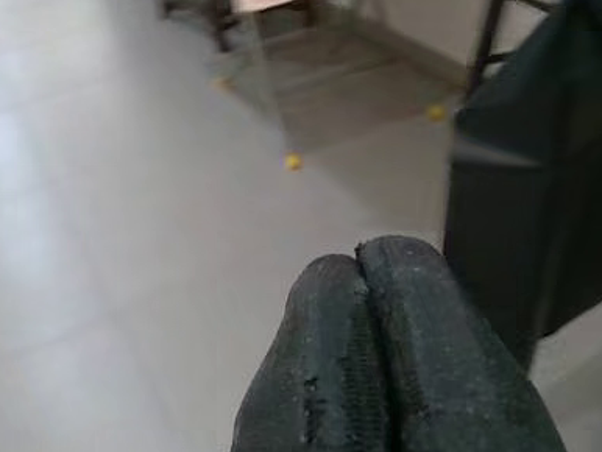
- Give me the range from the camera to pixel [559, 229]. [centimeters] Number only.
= 55.3
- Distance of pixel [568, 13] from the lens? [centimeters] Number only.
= 43.7
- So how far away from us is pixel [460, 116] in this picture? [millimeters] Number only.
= 525
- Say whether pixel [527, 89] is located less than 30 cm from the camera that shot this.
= No.
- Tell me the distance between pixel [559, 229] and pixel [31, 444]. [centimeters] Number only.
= 78.4
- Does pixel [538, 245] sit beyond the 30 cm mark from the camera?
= Yes.
